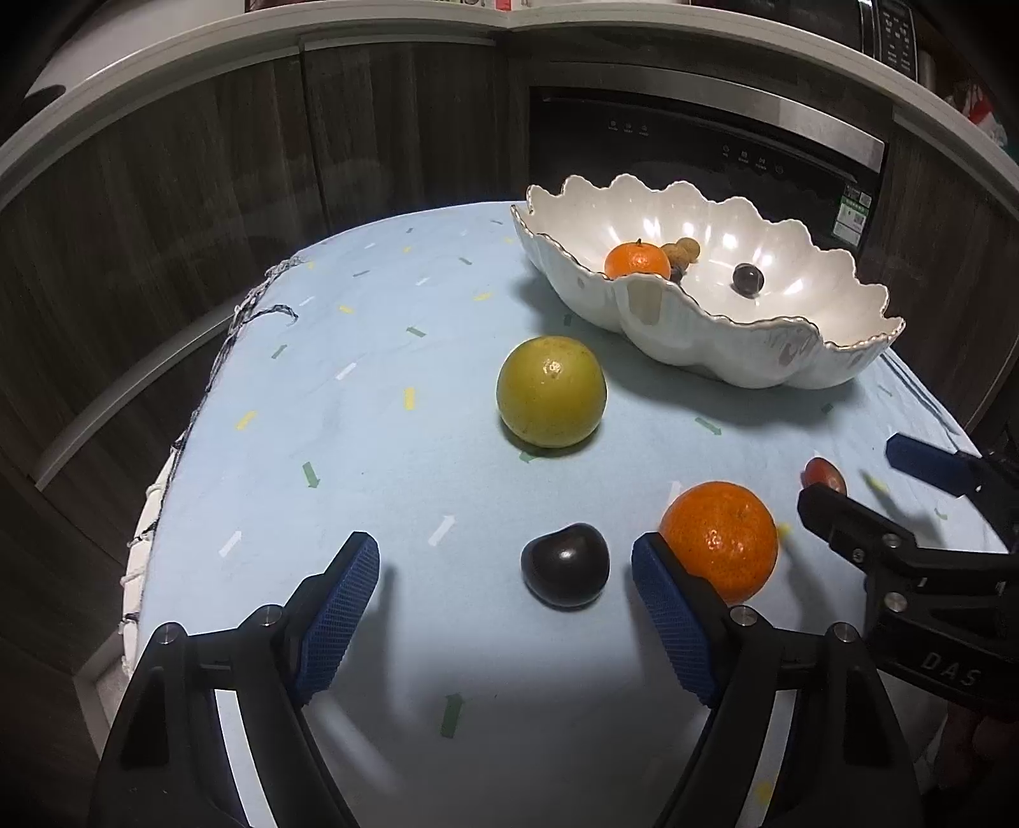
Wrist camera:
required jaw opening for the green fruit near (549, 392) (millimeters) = 46
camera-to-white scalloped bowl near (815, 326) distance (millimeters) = 118
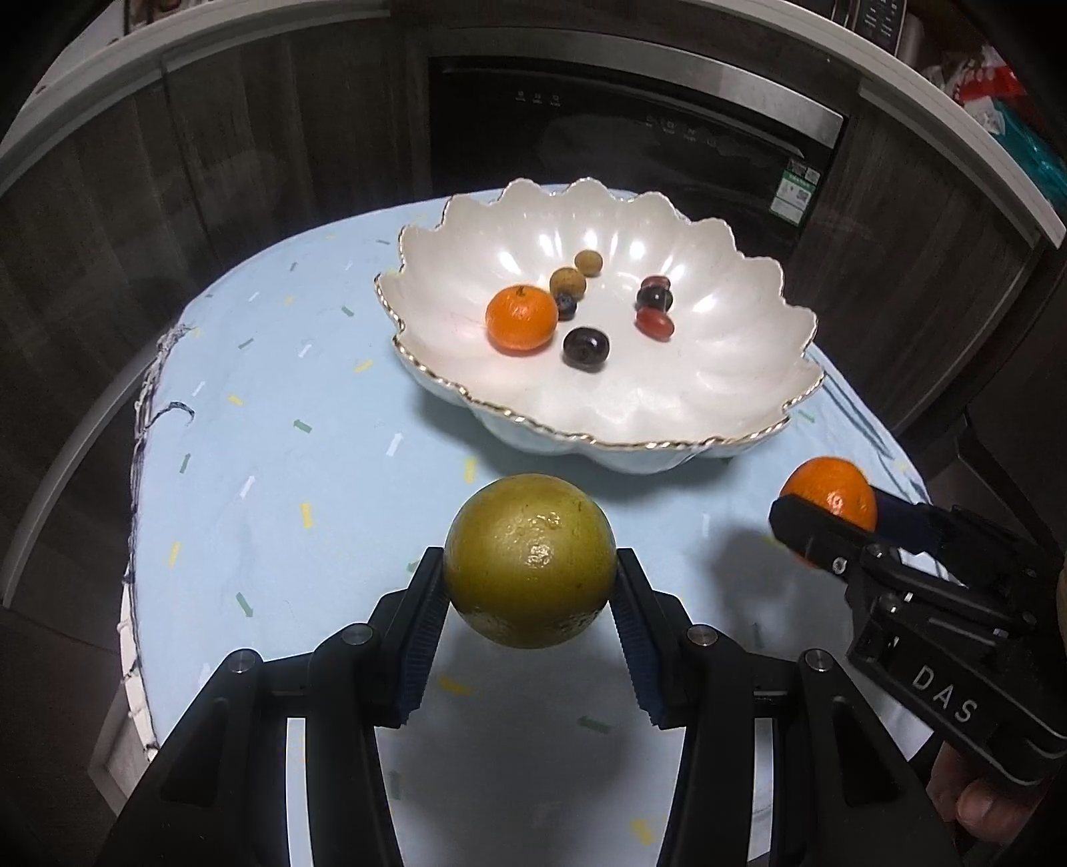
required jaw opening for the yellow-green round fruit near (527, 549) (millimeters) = 44
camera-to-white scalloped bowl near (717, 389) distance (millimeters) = 254
